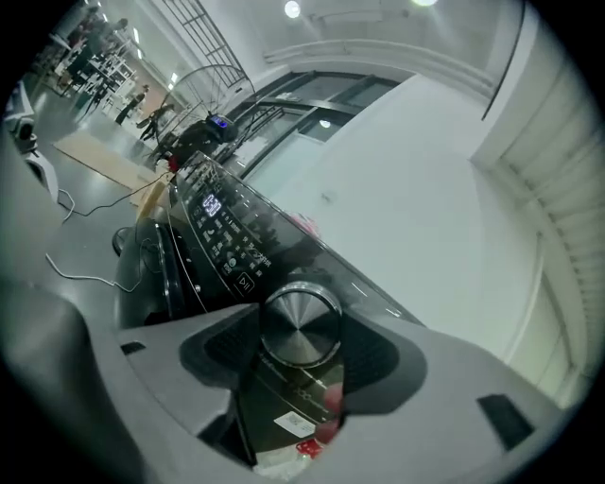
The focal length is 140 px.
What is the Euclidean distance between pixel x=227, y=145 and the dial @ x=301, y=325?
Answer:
Around 117.9 inches.
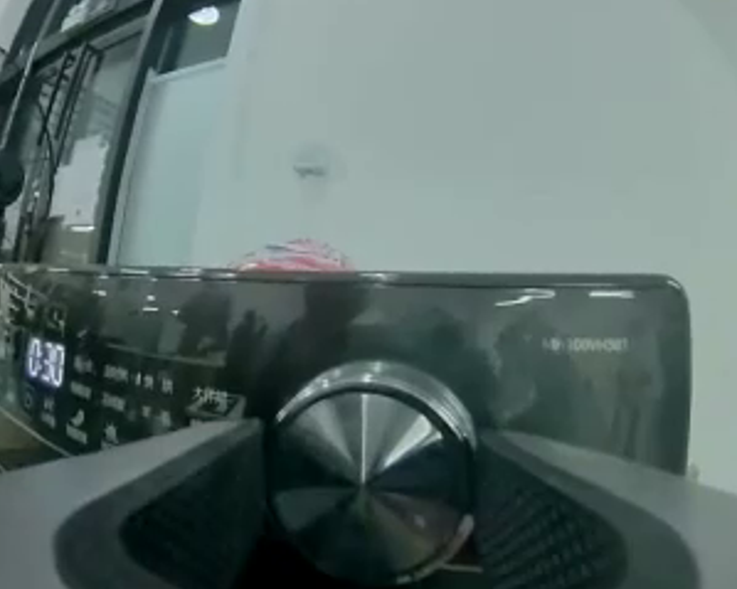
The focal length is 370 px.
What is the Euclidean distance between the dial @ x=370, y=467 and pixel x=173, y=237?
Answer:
Around 67.7 inches.
